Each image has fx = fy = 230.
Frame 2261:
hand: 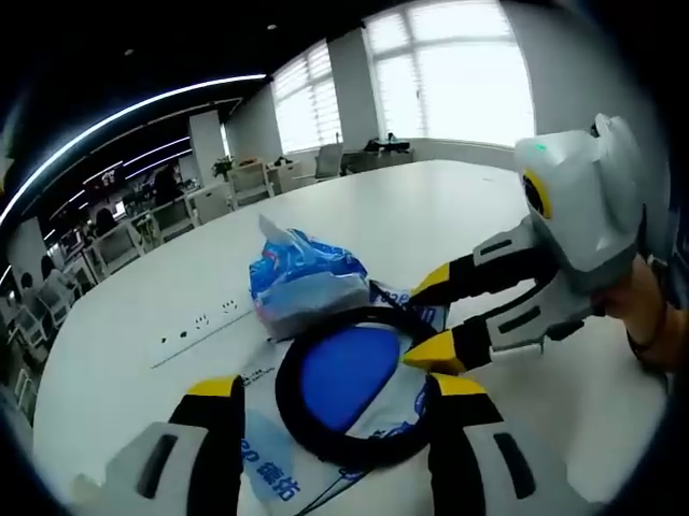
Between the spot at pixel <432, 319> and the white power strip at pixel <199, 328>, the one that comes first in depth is the spot at pixel <432, 319>.
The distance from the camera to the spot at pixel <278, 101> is 356cm.
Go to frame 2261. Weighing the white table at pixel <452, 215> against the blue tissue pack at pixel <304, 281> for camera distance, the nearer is the blue tissue pack.
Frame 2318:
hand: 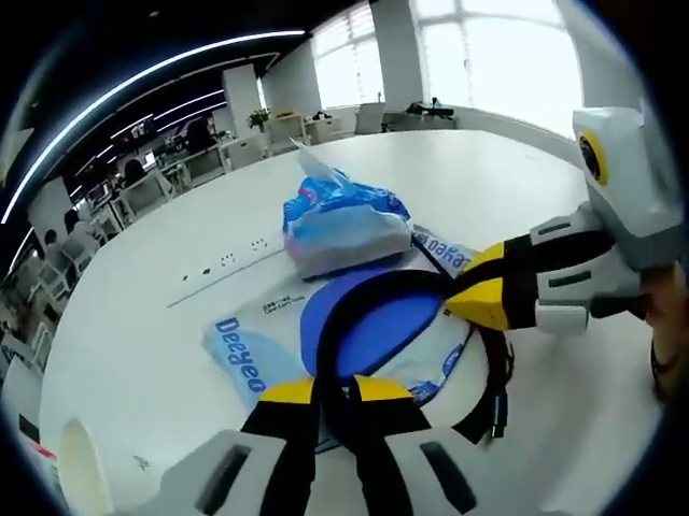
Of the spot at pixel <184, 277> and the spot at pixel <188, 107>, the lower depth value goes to the spot at pixel <184, 277>.
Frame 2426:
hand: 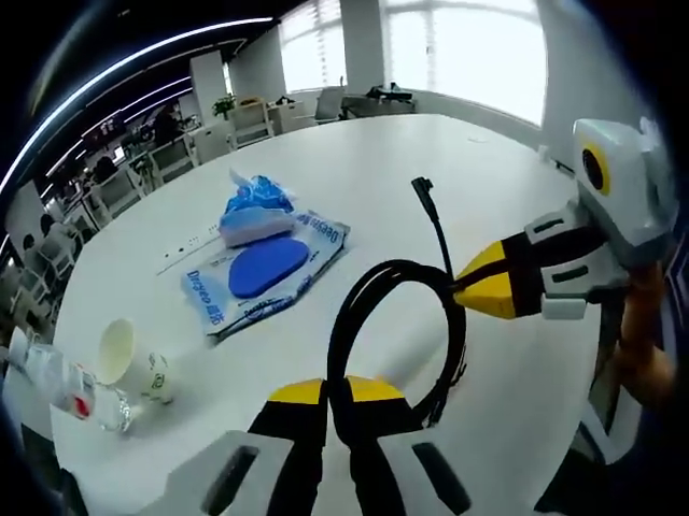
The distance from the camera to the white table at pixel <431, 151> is 61cm.
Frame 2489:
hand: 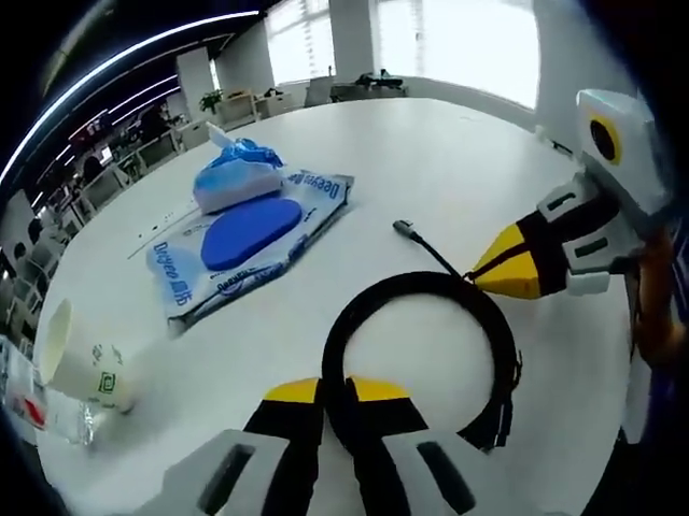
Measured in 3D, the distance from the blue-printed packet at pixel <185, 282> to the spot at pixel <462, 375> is 23cm.
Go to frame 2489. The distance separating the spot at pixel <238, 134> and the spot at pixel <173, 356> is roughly 78cm.
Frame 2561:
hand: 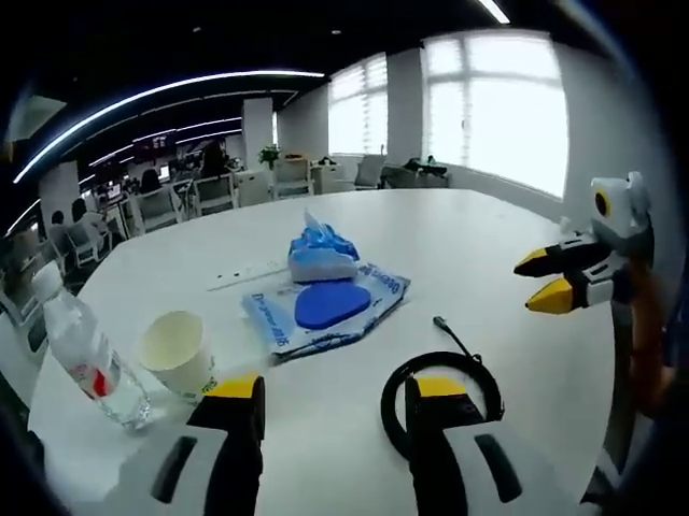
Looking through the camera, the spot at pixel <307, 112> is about 461cm away.
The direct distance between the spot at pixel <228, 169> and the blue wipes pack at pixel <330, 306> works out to 271cm.
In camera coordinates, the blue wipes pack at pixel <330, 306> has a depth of 30cm.
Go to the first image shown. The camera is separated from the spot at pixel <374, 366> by 16cm.
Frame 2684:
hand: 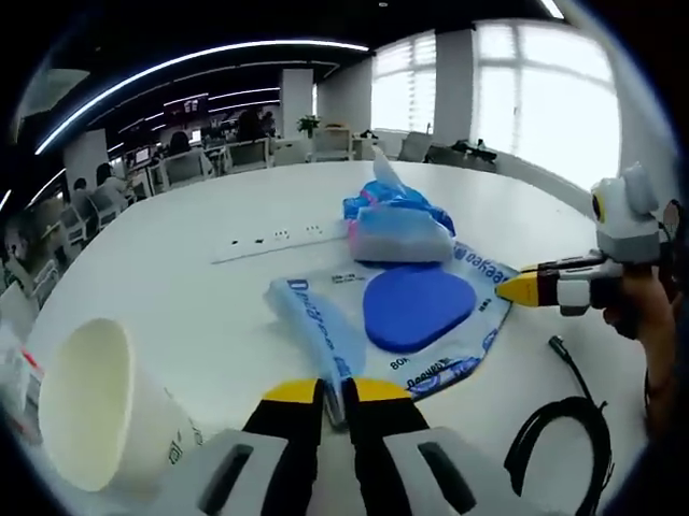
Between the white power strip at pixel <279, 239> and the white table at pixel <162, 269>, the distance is 17cm.
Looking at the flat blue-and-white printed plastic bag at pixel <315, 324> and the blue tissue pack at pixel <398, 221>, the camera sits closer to the flat blue-and-white printed plastic bag.
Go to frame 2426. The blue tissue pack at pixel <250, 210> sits 28cm from the camera.
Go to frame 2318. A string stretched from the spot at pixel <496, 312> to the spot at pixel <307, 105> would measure 530cm.
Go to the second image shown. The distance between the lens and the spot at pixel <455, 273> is 18cm.
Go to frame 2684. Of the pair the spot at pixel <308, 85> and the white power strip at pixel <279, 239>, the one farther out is the spot at pixel <308, 85>.
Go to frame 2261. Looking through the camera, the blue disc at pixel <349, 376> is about 15cm away.
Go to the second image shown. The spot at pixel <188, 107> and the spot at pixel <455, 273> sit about 612cm from each other.
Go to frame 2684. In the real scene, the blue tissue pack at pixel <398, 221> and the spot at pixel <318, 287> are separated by 9cm, point to point.
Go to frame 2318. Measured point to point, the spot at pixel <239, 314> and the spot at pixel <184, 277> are 15cm apart.
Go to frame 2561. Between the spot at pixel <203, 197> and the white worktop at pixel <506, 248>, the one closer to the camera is the white worktop at pixel <506, 248>.
